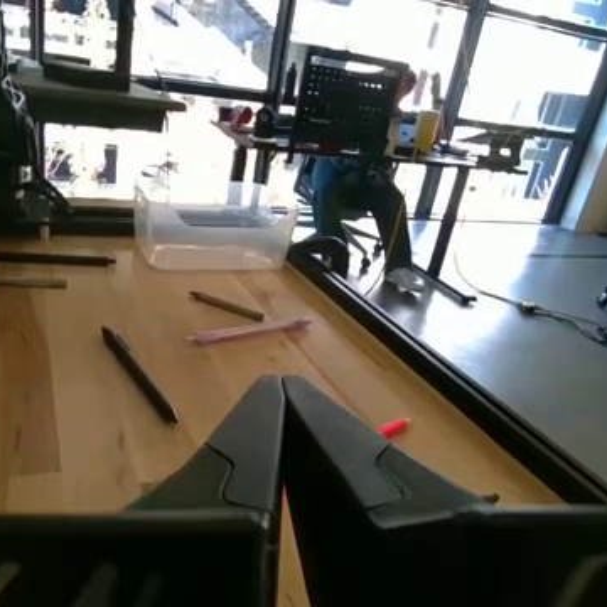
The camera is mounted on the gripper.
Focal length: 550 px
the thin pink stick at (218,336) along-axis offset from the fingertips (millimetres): 376
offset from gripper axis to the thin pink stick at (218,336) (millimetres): 26 left, 153 down
